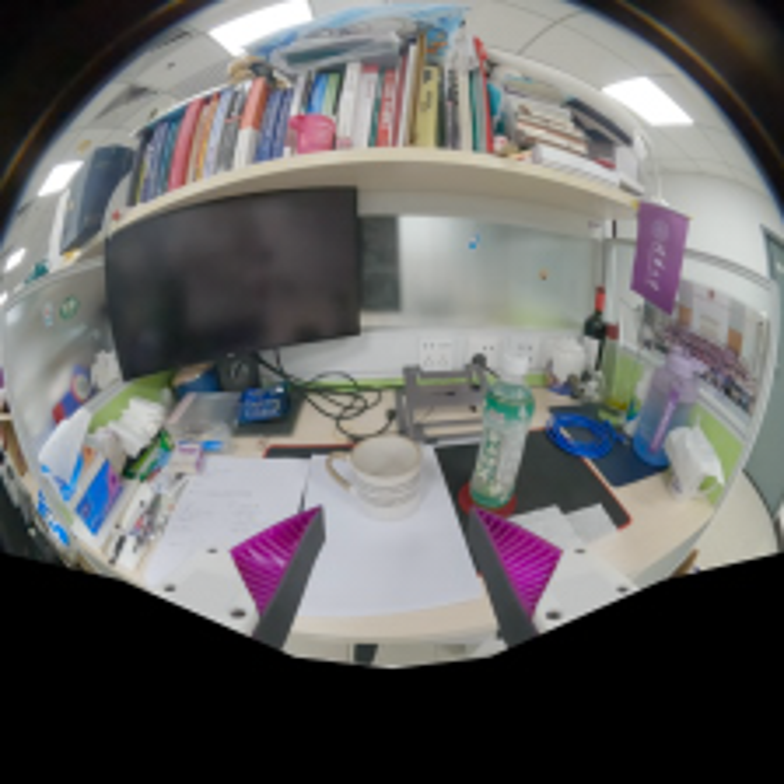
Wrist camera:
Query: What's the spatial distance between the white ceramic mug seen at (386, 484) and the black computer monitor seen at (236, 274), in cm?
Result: 46.6
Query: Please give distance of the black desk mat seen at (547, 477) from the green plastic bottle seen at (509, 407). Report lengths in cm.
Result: 22.3
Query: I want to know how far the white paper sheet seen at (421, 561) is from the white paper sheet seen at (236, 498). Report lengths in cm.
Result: 29.0
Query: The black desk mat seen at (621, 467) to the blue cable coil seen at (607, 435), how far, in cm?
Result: 9.7
